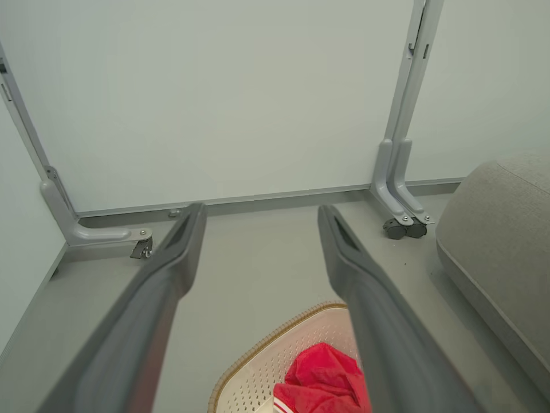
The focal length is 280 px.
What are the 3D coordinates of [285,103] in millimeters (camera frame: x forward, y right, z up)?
(739, 28, 274)

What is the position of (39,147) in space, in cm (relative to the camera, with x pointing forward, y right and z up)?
(64.0, -58.4, 14.6)

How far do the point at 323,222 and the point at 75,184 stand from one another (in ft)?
2.768

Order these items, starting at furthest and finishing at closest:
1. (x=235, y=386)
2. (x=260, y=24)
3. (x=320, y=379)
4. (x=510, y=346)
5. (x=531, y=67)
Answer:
(x=531, y=67), (x=260, y=24), (x=510, y=346), (x=320, y=379), (x=235, y=386)

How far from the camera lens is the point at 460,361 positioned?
57.0cm

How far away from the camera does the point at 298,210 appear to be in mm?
957

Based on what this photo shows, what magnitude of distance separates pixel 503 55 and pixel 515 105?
18.5cm

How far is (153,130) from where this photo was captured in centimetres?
69.6

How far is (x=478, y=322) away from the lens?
2.116 ft

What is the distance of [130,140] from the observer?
0.697 meters

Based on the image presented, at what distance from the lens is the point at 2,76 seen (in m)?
0.477

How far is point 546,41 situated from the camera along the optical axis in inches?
31.07

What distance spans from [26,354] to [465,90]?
4.211 feet

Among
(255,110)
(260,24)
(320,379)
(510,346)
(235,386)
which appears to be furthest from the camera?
(255,110)

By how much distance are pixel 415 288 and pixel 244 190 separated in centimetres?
52.4

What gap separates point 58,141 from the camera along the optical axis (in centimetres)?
65.3

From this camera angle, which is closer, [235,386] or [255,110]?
[235,386]

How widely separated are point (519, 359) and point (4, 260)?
3.109 feet

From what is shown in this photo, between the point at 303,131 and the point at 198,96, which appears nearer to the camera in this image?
the point at 198,96

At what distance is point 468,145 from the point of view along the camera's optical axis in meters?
0.948

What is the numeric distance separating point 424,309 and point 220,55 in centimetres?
75.2

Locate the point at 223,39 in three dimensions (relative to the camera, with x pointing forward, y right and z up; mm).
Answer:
(620, -116, 384)
